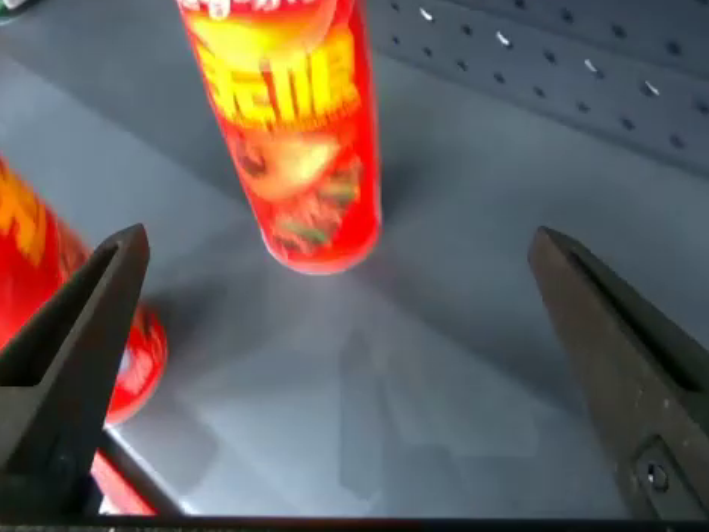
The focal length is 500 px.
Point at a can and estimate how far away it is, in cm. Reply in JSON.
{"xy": [277, 37], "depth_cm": 14.5}
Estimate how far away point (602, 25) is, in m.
0.243
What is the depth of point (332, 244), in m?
0.235
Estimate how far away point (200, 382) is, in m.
0.236
